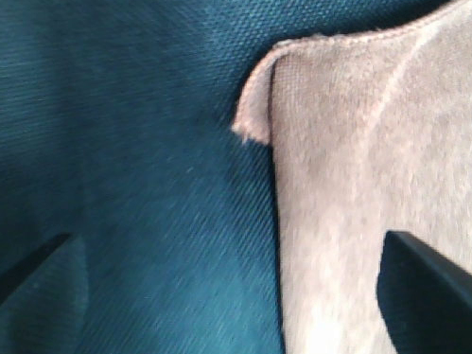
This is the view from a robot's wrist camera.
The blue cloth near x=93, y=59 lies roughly 7 cm from the fingertips.
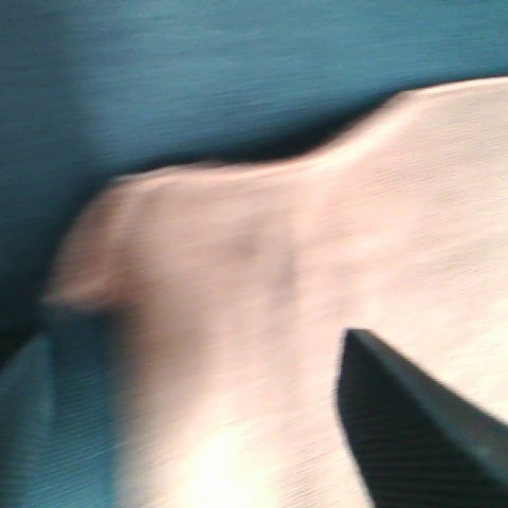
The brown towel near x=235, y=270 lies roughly 3 cm from the fingertips.
